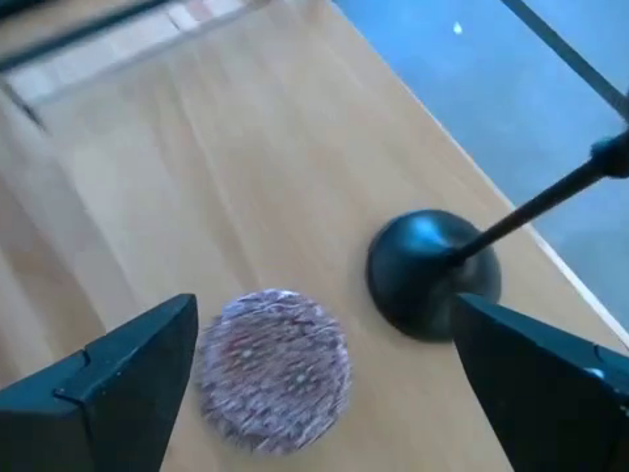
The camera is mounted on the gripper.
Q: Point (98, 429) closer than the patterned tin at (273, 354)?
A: yep
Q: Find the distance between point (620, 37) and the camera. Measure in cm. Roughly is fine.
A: about 174 centimeters
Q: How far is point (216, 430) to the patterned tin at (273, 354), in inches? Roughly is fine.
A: about 2 inches
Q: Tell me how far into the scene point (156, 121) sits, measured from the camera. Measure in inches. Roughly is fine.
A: about 9 inches
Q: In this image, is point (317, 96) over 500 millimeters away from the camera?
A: nope
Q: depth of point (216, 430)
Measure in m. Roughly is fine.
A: about 0.19 meters
